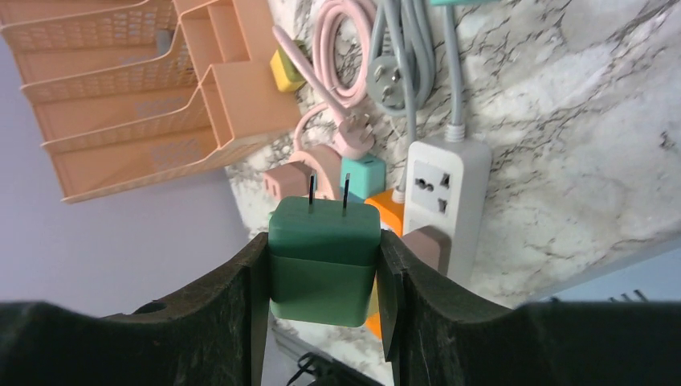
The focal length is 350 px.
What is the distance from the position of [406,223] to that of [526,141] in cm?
10.5

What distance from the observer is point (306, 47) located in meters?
0.372

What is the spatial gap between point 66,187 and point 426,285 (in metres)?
0.645

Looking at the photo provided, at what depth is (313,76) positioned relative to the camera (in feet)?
1.047

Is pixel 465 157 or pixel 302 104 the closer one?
pixel 465 157

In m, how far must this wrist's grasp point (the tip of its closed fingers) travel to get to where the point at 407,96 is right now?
0.136

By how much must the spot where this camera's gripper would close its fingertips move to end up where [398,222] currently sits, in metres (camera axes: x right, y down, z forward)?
(0.052, 0.004, 0.137)

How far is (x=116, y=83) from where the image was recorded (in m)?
0.543

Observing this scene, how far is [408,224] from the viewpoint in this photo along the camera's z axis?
10.90 inches

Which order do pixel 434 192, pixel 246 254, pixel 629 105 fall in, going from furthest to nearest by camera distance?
pixel 434 192, pixel 629 105, pixel 246 254

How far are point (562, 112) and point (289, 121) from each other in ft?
0.963

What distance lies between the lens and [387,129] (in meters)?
0.310

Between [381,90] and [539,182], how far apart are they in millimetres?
120

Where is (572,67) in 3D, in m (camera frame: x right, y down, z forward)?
(0.122, -0.068, 0.183)

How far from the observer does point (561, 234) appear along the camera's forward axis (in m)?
0.213

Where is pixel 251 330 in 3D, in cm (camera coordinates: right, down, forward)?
(-2.6, 3.9, 9.9)

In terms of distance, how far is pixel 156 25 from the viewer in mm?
563

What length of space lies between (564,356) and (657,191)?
0.630 ft

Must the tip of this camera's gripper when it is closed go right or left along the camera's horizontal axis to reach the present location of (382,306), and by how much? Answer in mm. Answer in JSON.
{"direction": "right", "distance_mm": 21}

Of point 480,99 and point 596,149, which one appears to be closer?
point 596,149

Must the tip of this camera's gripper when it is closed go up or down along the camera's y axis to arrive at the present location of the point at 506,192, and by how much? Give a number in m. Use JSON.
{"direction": "up", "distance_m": 0.020}

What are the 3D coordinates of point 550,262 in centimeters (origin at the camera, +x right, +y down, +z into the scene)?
(13.4, 4.3, 22.3)

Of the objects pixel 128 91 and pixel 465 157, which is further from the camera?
pixel 128 91

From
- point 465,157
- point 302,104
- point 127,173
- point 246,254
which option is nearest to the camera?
point 246,254

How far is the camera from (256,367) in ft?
0.351

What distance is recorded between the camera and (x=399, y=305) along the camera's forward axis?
91 mm

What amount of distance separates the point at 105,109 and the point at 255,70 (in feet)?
1.149
